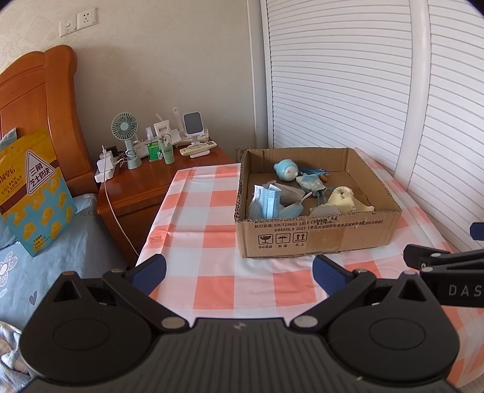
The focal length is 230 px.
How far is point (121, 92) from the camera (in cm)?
77.3
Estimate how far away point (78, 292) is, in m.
0.065
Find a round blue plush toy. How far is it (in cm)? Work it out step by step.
Position in the image: (286, 171)
Edge pixels: (281, 160), (292, 180)
Size in the image = √((292 - 281)² + (180 - 160)²) = 23 px
Actual size ≈ 4.7 cm
Depth = focal length · actual size / size in the image = 230 · 4.7 / 23 = 47.0 cm
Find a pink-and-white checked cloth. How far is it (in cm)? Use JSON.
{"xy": [205, 212], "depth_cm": 44.7}
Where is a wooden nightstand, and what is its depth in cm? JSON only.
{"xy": [136, 187], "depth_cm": 66.3}
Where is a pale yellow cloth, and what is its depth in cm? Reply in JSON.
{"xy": [345, 202], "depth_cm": 36.9}
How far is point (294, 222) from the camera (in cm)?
29.1
